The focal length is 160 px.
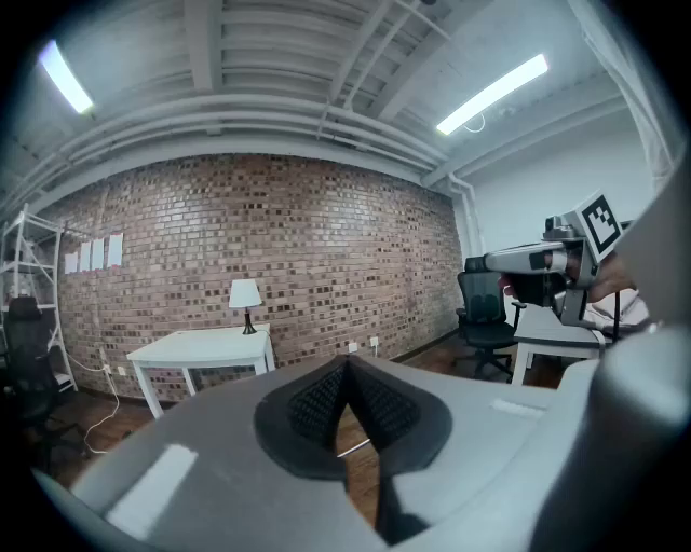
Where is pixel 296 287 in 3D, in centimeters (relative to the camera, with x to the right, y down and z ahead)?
(-41.9, 9.8, 137.4)

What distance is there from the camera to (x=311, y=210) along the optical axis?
1.471m

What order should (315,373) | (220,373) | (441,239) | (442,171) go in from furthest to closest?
(441,239)
(442,171)
(220,373)
(315,373)

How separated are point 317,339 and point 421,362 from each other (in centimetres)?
129.3

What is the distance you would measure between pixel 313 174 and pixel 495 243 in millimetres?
2643

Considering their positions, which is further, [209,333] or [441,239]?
[441,239]

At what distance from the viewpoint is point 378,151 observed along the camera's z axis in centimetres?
162.5

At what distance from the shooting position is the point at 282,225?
135.2 centimetres

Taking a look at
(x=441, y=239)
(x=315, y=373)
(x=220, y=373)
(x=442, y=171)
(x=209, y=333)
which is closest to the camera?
(x=315, y=373)

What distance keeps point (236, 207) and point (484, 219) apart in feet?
10.454

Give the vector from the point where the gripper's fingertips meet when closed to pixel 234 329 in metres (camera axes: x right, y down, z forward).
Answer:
(-0.841, 0.352, 0.956)

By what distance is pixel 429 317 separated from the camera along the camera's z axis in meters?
2.059

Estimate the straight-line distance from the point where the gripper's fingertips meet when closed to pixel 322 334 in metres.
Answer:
1.431

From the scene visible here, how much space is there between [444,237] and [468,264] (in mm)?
940

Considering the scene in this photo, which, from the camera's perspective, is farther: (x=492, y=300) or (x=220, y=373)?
(x=492, y=300)

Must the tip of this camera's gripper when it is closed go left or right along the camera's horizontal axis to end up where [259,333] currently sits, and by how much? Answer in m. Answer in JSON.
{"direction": "left", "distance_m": 0.567}

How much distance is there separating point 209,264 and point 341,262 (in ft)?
3.795

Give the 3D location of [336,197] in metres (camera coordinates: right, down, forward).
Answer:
(-0.087, -0.814, 1.589)

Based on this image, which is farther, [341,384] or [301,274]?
[301,274]

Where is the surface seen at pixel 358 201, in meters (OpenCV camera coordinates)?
(0.157, -0.832, 1.699)

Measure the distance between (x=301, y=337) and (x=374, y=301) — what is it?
81.5 centimetres

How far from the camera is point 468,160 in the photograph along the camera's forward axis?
1539 mm

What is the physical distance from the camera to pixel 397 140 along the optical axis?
1.546m

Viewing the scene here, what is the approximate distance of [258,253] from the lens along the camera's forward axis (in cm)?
125.7

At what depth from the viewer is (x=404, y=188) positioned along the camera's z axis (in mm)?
2036

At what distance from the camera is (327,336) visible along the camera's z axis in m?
1.457

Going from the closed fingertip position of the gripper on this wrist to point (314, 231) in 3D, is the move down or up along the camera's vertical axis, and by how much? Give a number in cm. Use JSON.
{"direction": "up", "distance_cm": 47.3}
